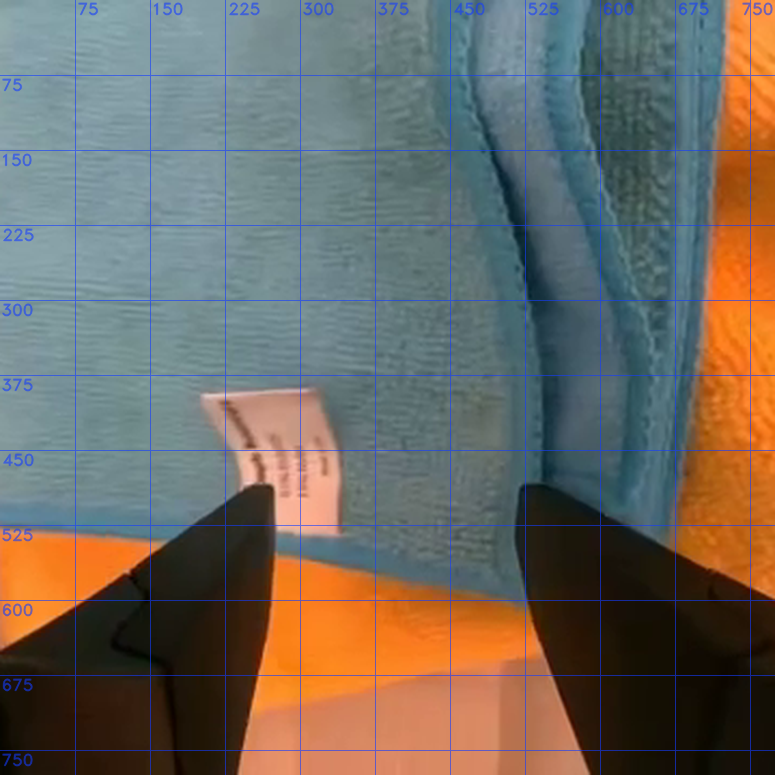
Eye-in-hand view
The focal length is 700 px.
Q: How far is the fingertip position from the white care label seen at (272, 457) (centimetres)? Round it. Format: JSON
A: {"value_cm": 3}
